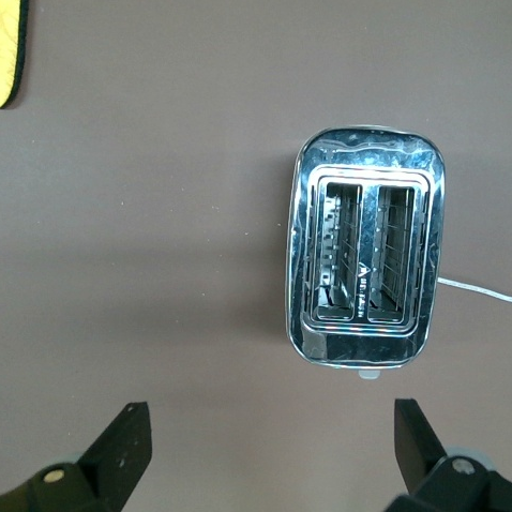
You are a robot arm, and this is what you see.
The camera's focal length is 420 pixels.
Is the toaster at (369, 260) left or right of the gripper, and by how much (cm)? -> Roughly 8.3 cm to the right for the toaster at (369, 260).
What is the vertical displacement of the toaster at (369, 260) from the gripper axis in the gripper frame (cm)? -> It's 2.6 cm up.
Find the depth of the toaster at (369, 260). (Unit: cm) -> The toaster at (369, 260) sits about 41.9 cm away.
